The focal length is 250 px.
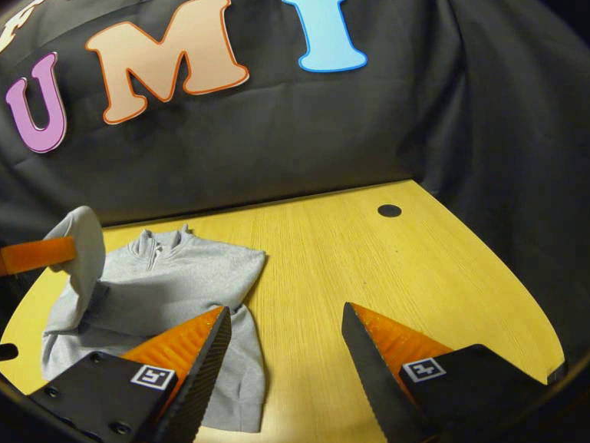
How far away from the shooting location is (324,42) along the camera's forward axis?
0.433 metres

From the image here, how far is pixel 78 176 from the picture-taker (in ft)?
1.557

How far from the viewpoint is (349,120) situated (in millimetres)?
539

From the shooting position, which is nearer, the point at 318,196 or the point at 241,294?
the point at 241,294

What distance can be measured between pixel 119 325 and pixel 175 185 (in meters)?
0.402

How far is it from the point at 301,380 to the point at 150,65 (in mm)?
720

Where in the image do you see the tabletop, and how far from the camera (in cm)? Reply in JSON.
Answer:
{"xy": [403, 286], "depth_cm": 35.4}

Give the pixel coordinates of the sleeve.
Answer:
(85, 256)

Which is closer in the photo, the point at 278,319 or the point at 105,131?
the point at 278,319

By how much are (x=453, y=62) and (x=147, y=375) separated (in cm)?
92.7

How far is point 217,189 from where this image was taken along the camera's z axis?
1.917 ft

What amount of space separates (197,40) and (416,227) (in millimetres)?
682

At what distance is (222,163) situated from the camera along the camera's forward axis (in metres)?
0.552

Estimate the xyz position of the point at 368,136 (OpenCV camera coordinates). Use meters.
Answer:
(0.187, -0.238, 0.564)

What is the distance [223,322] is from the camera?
135 millimetres

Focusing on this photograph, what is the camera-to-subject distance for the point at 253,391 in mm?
219

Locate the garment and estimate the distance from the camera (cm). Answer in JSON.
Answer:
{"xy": [174, 302], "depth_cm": 33.8}

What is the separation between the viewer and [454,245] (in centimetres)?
41.3

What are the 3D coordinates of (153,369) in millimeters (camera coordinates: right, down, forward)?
(-54, 67, 67)

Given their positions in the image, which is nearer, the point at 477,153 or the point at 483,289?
the point at 483,289
